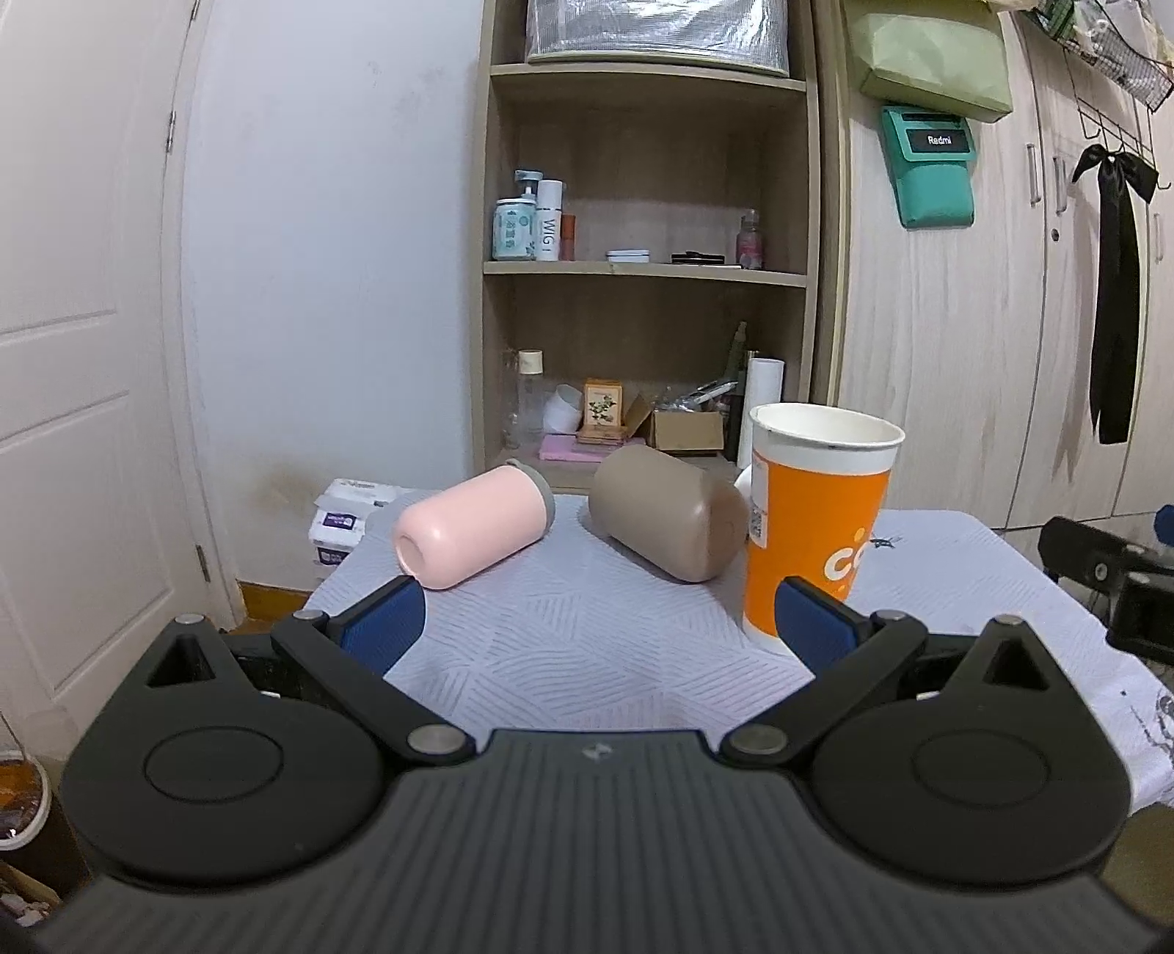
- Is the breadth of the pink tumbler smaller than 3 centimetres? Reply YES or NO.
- NO.
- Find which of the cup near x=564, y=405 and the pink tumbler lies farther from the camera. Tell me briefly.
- The cup is further away.
